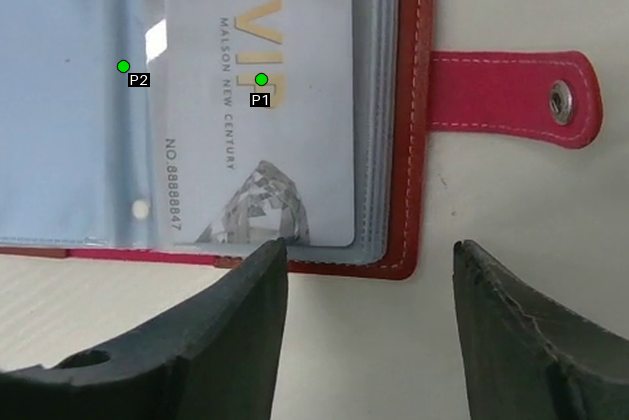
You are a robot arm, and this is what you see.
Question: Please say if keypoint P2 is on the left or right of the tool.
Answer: Going by the photo, left.

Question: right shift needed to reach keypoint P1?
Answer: No

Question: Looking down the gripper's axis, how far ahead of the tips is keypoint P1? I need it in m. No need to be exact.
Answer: 0.03 m along the approach axis.

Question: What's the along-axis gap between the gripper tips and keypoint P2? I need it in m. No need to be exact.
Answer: Around 0.04 m to go.

